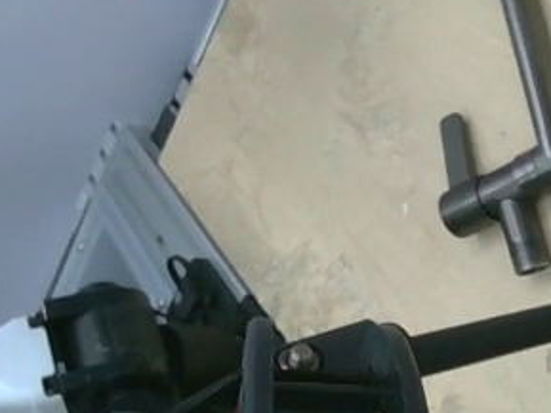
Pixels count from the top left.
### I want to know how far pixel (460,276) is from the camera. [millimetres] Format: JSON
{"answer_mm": 492}

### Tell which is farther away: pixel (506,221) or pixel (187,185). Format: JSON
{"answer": "pixel (187,185)"}

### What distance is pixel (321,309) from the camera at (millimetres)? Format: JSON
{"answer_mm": 596}

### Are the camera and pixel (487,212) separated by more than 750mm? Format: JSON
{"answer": false}

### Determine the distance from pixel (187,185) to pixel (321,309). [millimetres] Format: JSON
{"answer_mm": 184}

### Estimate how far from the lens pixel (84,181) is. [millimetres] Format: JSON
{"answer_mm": 805}

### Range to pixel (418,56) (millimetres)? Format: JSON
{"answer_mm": 510}

